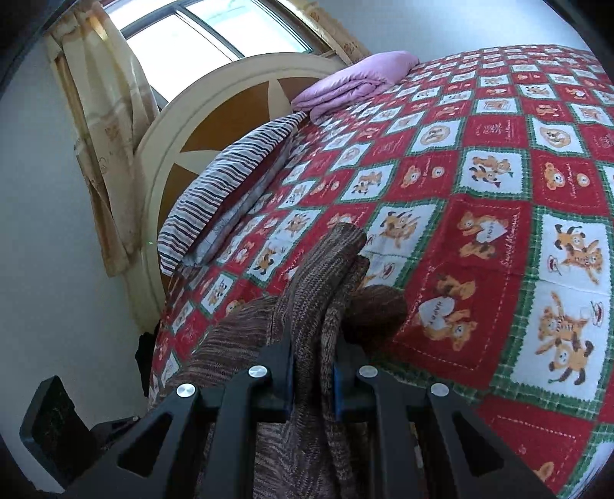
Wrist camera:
Estimate the camera's range to pixel (188,153). Use centimeters. Roughly is fine.

Roughly 80 cm.

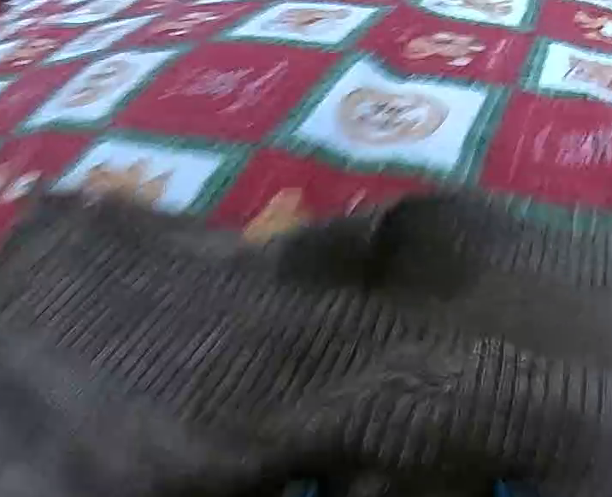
Estimate the camera's range to pixel (536,423). Use centimeters. Roughly is fine.

Roughly 10 cm.

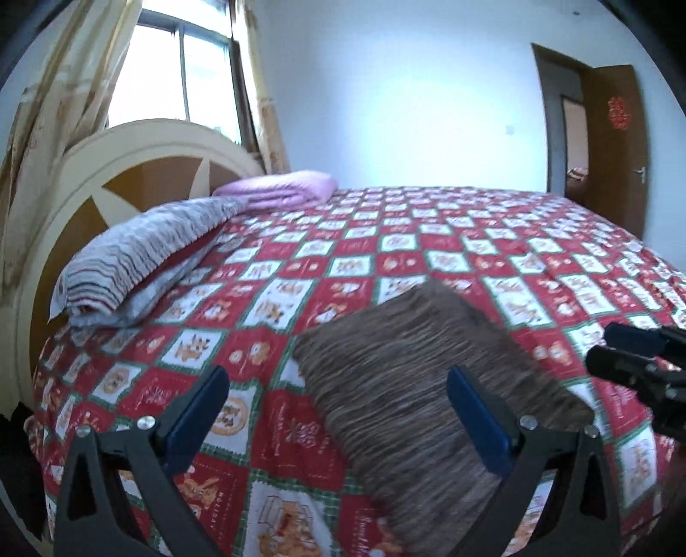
Estimate the camera's range to pixel (384,117). Use centimeters. Roughly is fine.

Roughly 180 cm.

